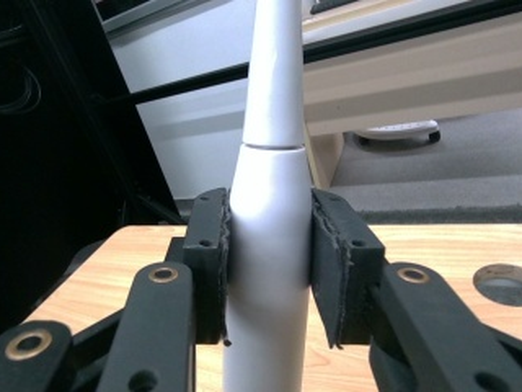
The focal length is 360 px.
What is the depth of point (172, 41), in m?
1.468
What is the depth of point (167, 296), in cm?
6.5
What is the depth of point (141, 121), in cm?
149.9
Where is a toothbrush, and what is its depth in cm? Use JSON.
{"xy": [269, 203], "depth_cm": 9.0}
